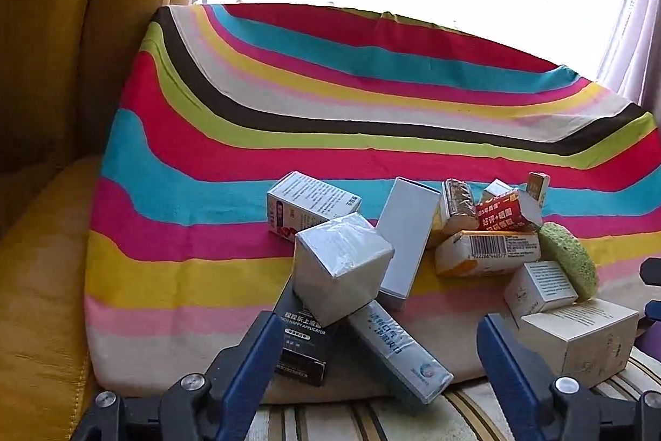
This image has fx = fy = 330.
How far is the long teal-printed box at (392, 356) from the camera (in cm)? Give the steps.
Real span ≈ 2.9 cm
Opposite edges: (376, 373), (412, 337)
Apparent span = √((412 - 376)² + (373 - 337)²) = 51 px
Distance from the camera = focal length · real span / apparent span = 330 · 2.9 / 51 = 18.8 cm
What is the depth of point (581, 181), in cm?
48.4
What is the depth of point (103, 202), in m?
0.188
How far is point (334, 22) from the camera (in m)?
0.539
